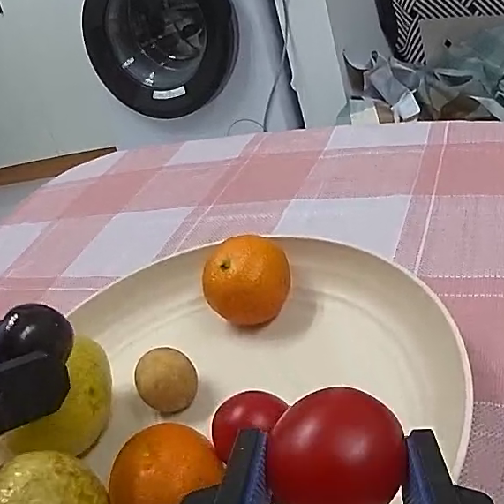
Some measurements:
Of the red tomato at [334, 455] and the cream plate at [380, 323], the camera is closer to the red tomato.
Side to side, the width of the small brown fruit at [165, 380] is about 2.7 cm.
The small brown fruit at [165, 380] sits 20.1 cm from the camera.
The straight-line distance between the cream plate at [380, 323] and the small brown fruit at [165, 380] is 8.9 cm.
